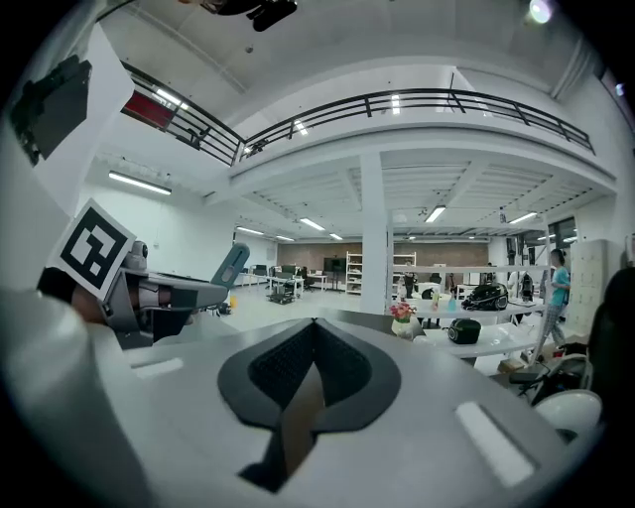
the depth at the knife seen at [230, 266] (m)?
About 0.188 m.

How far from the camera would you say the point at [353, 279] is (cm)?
About 592.8 cm.

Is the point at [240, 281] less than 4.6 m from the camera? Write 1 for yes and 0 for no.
0

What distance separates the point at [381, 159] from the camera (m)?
About 1.409 m.

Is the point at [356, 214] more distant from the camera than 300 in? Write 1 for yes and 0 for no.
0

